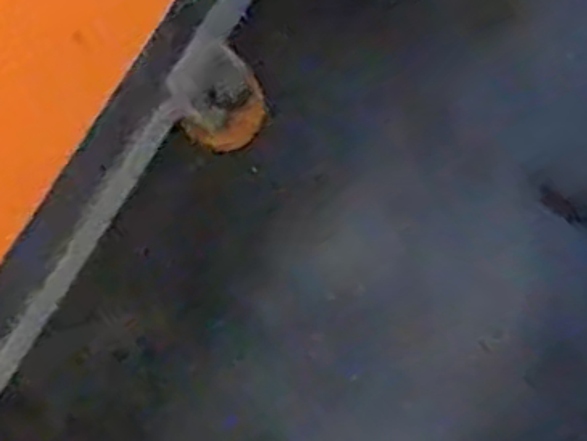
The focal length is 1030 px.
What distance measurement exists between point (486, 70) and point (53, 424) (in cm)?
80.5

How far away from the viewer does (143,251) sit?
136.0 centimetres

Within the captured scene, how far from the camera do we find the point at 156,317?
136.3 cm

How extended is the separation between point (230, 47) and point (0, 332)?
0.499 metres

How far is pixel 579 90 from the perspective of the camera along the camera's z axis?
4.943 feet

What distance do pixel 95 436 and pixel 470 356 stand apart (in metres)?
0.523

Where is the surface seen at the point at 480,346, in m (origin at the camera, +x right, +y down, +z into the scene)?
(0.255, 0.174, 1.432)

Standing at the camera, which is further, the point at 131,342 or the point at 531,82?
the point at 531,82

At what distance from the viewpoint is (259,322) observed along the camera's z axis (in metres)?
1.407

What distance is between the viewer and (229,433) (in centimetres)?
137.7

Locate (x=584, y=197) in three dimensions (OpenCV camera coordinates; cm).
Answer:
(41.8, -3.3, 152.4)

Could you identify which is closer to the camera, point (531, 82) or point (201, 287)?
point (201, 287)

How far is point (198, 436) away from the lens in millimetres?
1363

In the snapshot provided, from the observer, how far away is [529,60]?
5.041 ft

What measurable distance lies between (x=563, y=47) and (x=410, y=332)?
18.10 inches

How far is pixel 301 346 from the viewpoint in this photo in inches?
55.99

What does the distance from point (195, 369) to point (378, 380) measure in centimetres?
27.6

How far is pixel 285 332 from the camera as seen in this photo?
4.624 ft

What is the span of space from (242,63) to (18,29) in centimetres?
30.7

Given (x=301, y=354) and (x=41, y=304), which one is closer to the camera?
(x=41, y=304)

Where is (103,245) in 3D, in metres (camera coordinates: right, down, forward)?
(-0.251, 0.033, 1.339)
